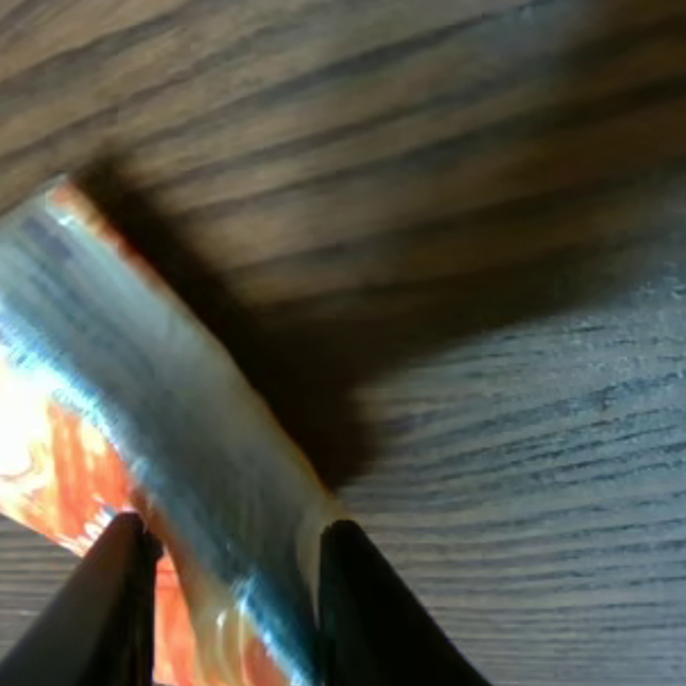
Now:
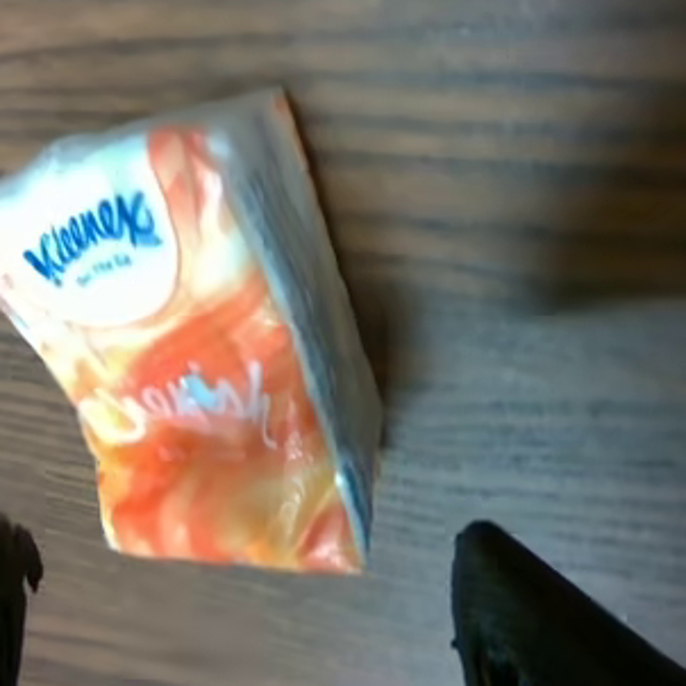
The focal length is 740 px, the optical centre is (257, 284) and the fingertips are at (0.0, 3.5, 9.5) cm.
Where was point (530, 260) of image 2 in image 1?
[446, 256]
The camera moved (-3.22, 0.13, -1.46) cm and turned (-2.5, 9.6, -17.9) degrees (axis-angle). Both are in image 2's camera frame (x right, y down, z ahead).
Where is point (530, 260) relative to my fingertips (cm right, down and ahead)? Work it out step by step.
Match in image 1: (446, 256)
Lens distortion: small
Corrected for the turn = (446, 256) rotated by (2.5, -9.6, 17.9) degrees = (325, 264)
Parallax in x = 325 - 530 = -205 px
Pixels from centre = 325 - 257 = 68 px
Depth = (focal length * move right - pixels from centre * move ahead) / parallax = (740 * (-3.22) - 68 * (-1.46)) / (-205) = (-2382.8 - (-99.28)) / (-205) = -2283.52 / (-205) = 11.1 cm
Right of the camera = (x - centre x) * depth / focal length = (530 - 257) * 11.1 / 740 = 4.1 cm
Down from the camera = (y - centre y) * depth / focal length = (260 - 284) * 11.1 / 740 = -0.4 cm
From the fingertips = (right, down, depth) - fingertips = (4.1, -0.4, 11.1) - (0.0, 3.5, 9.5) = (4.1, -3.9, 1.6) cm
Between the fingers? no
